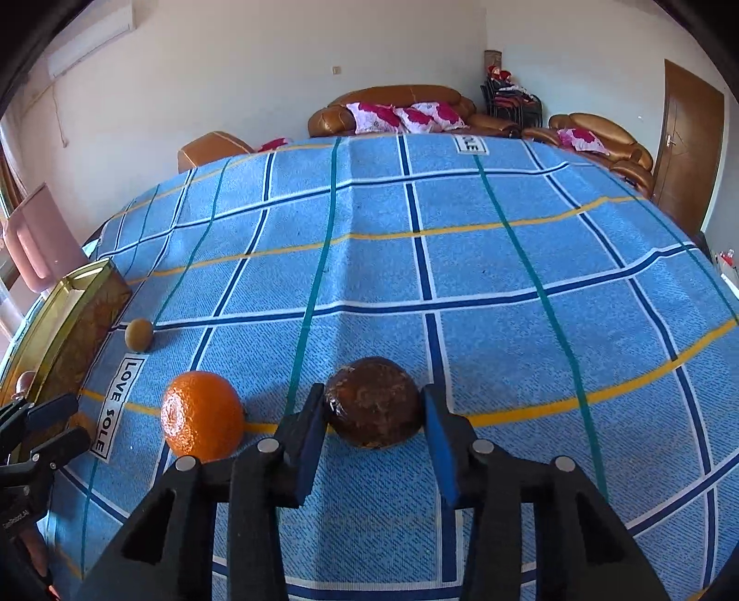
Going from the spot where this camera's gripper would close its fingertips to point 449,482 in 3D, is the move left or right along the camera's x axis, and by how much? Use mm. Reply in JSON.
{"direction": "right", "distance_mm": 20}

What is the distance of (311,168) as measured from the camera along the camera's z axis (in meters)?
0.276

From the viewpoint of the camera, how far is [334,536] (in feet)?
0.301

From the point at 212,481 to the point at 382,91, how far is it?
302.7 centimetres

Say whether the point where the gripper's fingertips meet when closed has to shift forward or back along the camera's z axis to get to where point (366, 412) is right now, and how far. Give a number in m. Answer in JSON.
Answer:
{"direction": "back", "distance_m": 0.029}

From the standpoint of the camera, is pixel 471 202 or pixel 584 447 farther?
pixel 471 202

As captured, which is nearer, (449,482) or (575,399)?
(449,482)

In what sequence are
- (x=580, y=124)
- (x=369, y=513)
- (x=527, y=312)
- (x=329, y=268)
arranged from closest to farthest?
(x=369, y=513) < (x=527, y=312) < (x=329, y=268) < (x=580, y=124)

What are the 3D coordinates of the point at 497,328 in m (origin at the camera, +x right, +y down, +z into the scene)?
(0.073, 0.006, 0.155)

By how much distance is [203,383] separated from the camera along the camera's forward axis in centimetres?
10.8

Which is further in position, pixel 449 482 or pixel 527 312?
pixel 527 312

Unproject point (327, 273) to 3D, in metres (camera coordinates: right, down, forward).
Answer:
(-0.033, -0.033, 0.204)

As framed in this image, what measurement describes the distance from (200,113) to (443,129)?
2132 mm

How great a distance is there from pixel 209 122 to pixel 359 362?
2594 mm

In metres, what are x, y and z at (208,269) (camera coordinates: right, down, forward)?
(-0.158, -0.047, 0.238)

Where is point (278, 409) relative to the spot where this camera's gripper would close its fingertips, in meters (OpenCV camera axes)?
(-0.050, 0.011, 0.008)

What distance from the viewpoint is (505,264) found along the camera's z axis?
0.612ft

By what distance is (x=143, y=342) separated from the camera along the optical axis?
0.171 m

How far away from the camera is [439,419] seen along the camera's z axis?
0.090 m

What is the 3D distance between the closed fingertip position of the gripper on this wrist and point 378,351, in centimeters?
3.3

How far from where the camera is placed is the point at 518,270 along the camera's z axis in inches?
7.11

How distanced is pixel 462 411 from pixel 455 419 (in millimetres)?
40

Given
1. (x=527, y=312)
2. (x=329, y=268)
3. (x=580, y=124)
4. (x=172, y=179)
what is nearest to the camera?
(x=527, y=312)

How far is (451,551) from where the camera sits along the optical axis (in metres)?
0.083

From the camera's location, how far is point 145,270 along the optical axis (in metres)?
0.268

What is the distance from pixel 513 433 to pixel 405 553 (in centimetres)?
7.3

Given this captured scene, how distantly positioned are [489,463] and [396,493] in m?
0.055
